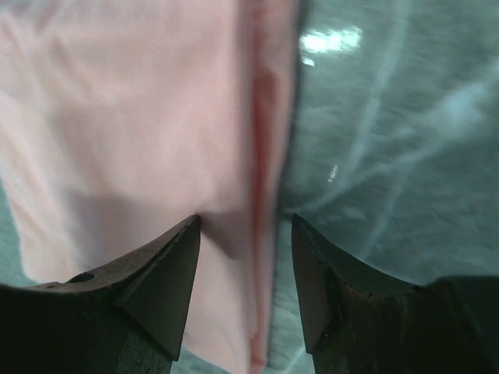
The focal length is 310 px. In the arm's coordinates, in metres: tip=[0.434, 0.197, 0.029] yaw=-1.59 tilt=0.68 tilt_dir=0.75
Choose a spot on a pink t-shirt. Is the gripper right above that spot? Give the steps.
Pink t-shirt: at (118, 118)
Spot straight below the gripper: (244, 223)
Gap right in the image ≈ -0.062 m
Gap up in the image ≈ 0.047 m
Image right, in the arm's axes = (cos(yaw), sin(yaw)) = (cos(-1.59), sin(-1.59)) = (-0.019, -1.000)
Image up, in the arm's axes = (-sin(yaw), cos(yaw)) = (1.000, -0.019)
Move = gap right * image right + gap up * image up = -0.062 * (-0.019, -1.000) + 0.047 * (1.000, -0.019) = (0.048, 0.061) m
Goal = tip + move = (0.434, 0.197) + (0.048, 0.061) = (0.482, 0.258) m
Length of the move = sqrt(0.048^2 + 0.061^2) = 0.078 m
Lined up (within 0.02 m)? 0.078 >= 0.02, so no
